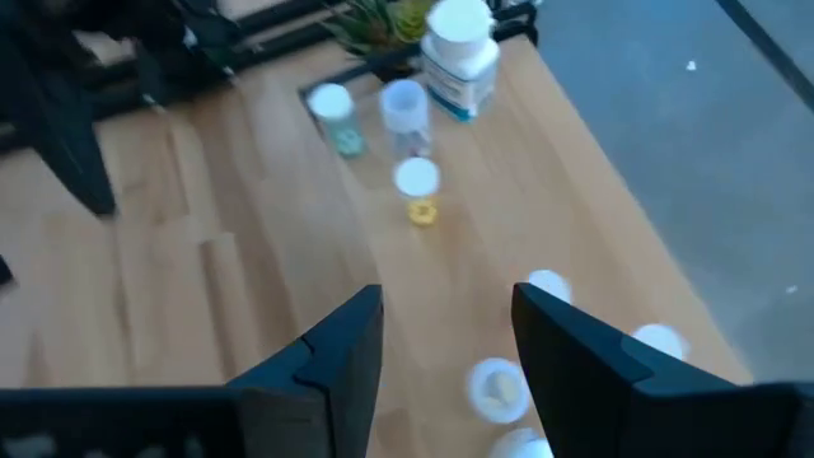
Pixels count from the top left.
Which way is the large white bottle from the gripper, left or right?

right

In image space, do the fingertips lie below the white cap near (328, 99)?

yes

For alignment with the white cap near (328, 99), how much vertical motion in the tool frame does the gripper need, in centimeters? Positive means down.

-4.1

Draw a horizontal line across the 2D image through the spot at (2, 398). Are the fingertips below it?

no

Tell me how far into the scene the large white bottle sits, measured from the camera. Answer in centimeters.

26.5

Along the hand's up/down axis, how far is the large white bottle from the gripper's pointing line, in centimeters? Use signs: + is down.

-7.4

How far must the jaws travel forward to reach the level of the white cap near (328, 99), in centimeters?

19.5

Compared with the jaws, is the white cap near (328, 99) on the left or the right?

left

